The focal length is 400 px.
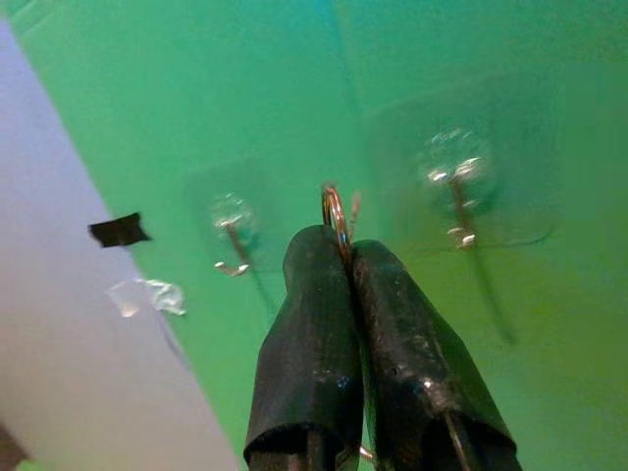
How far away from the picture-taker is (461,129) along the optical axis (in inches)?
5.29

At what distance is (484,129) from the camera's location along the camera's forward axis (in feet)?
0.430

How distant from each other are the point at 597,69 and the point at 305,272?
0.330ft

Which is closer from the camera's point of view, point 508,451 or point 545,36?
point 508,451

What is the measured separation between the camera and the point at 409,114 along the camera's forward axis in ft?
0.455

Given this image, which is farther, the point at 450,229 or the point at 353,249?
the point at 450,229

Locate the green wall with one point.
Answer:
(295, 88)

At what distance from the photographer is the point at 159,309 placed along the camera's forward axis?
11.15 inches

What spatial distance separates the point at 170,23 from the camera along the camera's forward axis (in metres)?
0.167

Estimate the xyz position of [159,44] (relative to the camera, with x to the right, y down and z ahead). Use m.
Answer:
(-0.068, -0.082, 0.174)

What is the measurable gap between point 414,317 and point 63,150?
26.7 cm

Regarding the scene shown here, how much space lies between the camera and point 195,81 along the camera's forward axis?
6.81 inches

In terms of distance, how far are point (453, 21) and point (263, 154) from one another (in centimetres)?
8.9

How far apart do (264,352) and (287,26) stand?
121 millimetres

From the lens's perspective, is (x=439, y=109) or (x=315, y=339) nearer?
(x=315, y=339)

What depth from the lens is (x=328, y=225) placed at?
0.104 meters

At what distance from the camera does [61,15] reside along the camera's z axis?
19.4cm

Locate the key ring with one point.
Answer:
(334, 208)

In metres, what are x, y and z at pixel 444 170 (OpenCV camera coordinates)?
(0.048, -0.022, 0.145)
